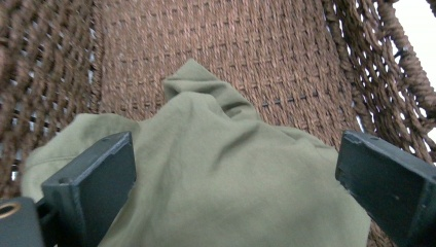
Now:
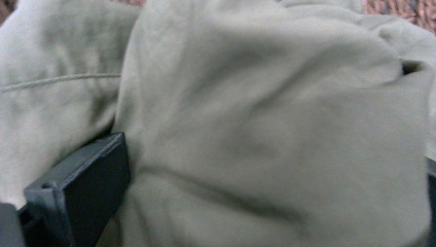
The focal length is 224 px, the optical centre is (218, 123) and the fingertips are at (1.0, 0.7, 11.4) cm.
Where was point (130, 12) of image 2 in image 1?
[131, 124]
